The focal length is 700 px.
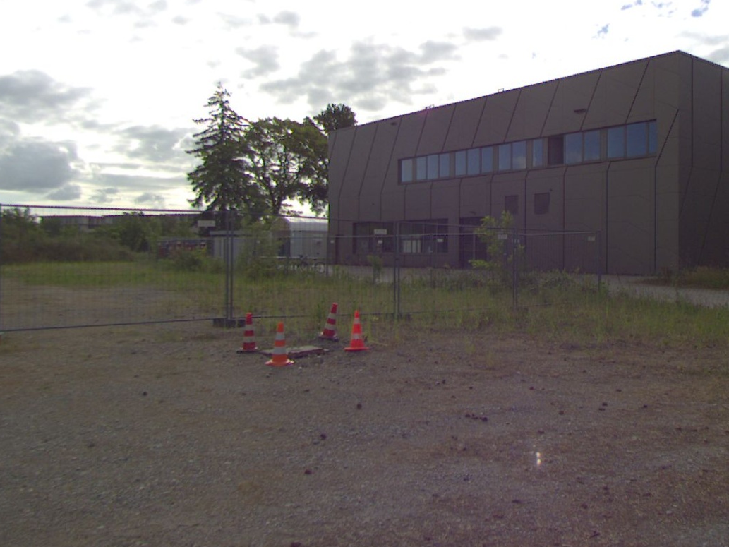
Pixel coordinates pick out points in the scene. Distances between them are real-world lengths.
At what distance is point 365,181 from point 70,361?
137 feet

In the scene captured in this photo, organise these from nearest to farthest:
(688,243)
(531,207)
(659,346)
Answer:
(659,346)
(688,243)
(531,207)

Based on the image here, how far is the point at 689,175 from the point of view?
30.3m

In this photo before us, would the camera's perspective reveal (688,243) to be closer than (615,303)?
No

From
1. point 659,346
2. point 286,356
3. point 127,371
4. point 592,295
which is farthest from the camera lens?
point 592,295

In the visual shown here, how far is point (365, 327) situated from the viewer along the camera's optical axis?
12015 mm

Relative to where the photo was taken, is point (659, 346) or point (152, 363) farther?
point (659, 346)

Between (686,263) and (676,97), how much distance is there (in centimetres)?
841

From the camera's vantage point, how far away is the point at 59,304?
17252mm

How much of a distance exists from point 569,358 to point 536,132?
1165 inches

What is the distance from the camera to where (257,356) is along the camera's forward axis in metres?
9.11

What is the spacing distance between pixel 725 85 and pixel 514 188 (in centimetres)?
1190

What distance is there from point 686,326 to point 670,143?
20529 mm

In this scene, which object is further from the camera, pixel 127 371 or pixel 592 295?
pixel 592 295

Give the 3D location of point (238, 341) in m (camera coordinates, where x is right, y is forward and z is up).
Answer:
(-1.76, 10.37, -0.92)

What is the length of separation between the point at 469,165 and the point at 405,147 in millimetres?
5077

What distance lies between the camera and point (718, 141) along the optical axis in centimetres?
3162

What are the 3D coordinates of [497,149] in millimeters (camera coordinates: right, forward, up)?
(7645, 39481, 6826)

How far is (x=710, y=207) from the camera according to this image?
3138 centimetres

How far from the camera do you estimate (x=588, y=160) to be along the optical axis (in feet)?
111

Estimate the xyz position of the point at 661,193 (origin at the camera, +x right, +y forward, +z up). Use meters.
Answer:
(13.59, 30.62, 3.50)

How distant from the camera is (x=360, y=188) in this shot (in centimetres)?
5066

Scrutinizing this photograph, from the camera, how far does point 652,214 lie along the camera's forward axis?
31014 millimetres
